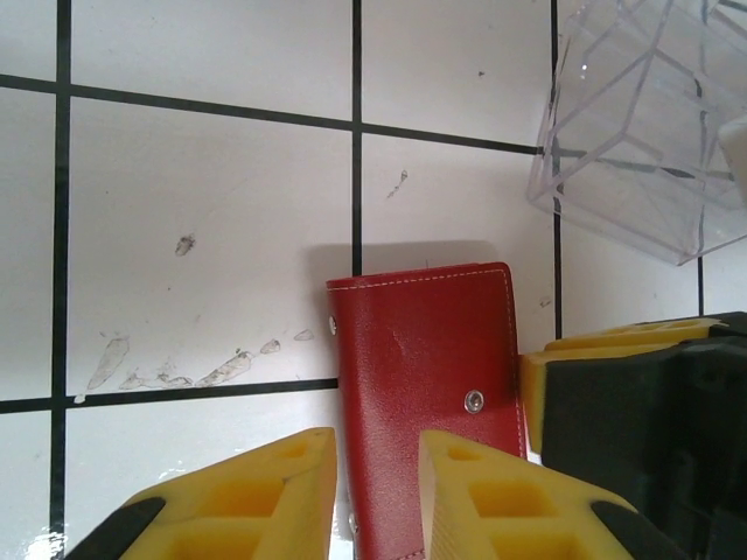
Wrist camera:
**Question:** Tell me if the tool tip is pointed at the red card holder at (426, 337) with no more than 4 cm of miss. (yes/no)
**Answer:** Yes

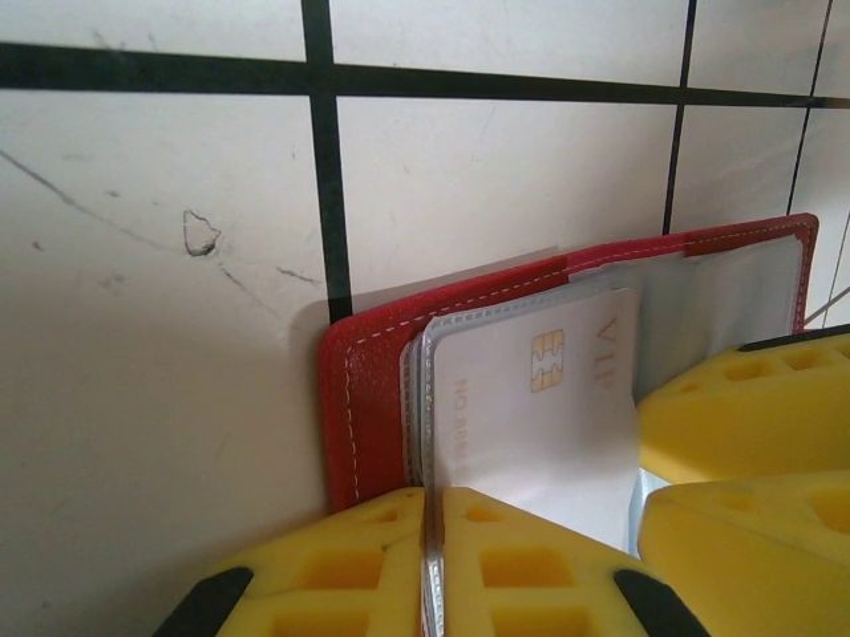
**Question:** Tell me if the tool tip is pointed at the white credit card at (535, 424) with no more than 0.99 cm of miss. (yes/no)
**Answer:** No

